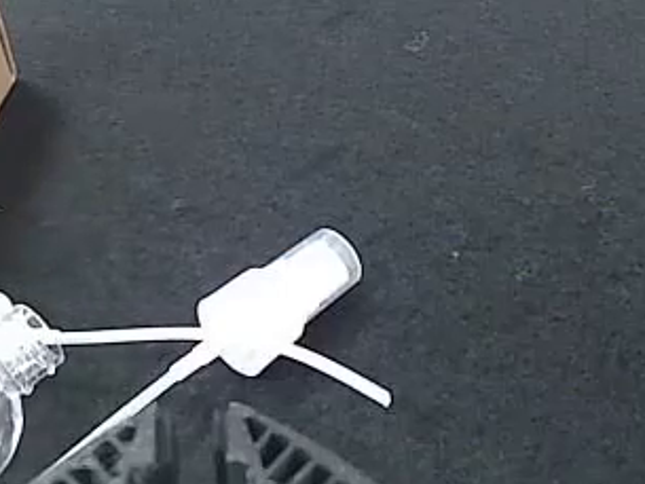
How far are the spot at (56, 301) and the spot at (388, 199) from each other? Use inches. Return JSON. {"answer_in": 4.0}
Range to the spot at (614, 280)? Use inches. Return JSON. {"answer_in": 10.4}
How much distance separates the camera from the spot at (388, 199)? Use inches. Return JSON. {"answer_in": 11.4}
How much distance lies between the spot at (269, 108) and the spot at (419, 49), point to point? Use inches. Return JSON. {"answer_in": 2.3}
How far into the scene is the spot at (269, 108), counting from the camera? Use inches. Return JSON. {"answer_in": 12.7}
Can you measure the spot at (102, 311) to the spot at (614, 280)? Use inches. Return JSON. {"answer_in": 5.5}
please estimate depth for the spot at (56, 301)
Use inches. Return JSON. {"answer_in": 10.6}
